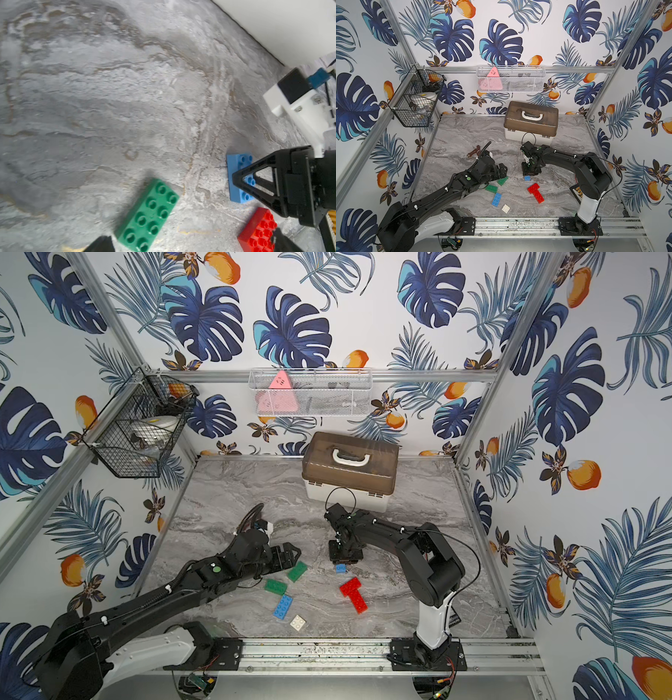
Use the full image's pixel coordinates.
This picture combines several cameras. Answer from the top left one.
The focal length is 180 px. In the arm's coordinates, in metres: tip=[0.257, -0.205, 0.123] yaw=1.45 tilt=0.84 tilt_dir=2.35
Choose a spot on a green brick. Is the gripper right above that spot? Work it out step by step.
Green brick: pixel (148, 216)
Spot straight below the gripper: (136, 214)
Error right in the image ≈ 0.012 m
Error up in the image ≈ -0.003 m
Image right, in the arm's axes = (cos(yaw), sin(yaw)) = (cos(1.45), sin(1.45)) = (0.121, 0.993)
Image up, in the arm's axes = (-sin(yaw), cos(yaw)) = (-0.993, 0.121)
Move = error right × image right + error up × image up = 0.012 × (0.121, 0.993) + (-0.003) × (-0.993, 0.121) = (0.004, 0.012) m
Target = tip + move = (0.257, -0.205) + (0.004, 0.012) = (0.261, -0.193) m
Distance to move = √(0.004² + 0.012²) = 0.013 m
Lined up (within 0.02 m)? 0.013 < 0.02, so yes
